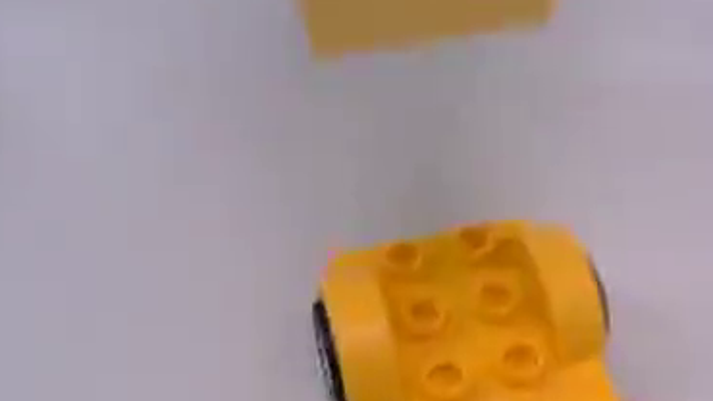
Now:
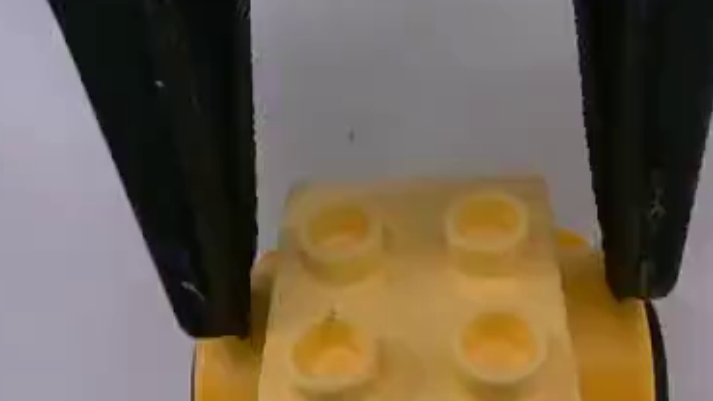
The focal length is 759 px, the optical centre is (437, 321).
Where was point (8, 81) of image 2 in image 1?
[123, 91]
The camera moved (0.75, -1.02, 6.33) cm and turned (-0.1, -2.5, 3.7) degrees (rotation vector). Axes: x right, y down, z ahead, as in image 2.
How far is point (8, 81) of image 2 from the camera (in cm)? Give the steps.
In image 1: (123, 91)
Lens distortion: small
Without the rotation = (123, 91) rotated by (0.1, 2.5, -3.7) degrees = (147, 113)
Disparity in x = 147 - 8 = 139 px
Pixels from centre = 147 - 437 = -290 px
Depth = (focal length · move right - pixels from centre · move ahead) / disparity = (759 · 0.75 - (-290) · 6.33) / 139 = (569.25 - (-1835.7)) / 139 = 2404.95 / 139 = 17.3 cm
